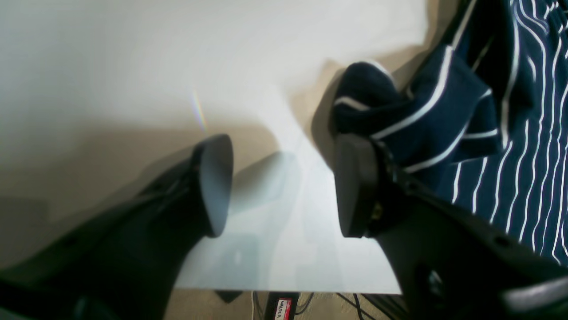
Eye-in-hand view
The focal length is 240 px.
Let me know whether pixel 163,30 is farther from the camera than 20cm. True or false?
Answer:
false
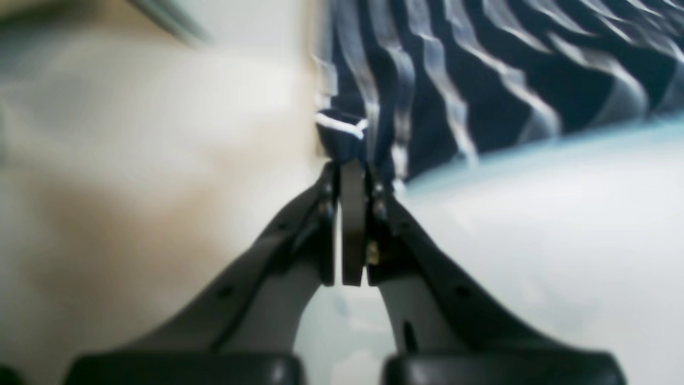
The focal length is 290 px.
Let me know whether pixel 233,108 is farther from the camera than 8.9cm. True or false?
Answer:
true
